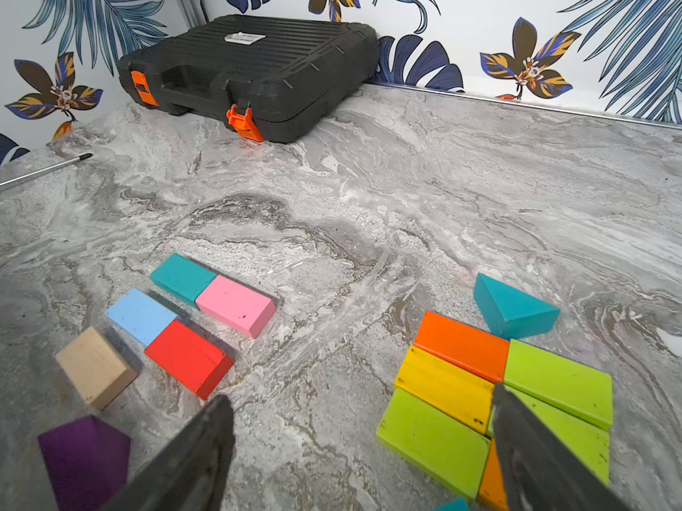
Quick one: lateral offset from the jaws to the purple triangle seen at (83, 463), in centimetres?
Left: 16.5 cm
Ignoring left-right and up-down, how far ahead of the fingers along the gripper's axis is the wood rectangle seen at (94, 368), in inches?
4.4 in
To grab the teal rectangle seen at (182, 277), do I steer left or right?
Left
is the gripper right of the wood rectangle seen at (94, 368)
Yes
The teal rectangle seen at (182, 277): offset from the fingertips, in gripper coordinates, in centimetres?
Left: 16.5 cm, down: 8.5 cm, forward: 18.2 cm
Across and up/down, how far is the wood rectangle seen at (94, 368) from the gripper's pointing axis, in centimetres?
Left: 20.3 cm, down: 11.3 cm
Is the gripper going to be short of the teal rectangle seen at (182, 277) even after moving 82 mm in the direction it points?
Yes
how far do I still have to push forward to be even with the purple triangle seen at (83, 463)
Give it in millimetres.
51 mm
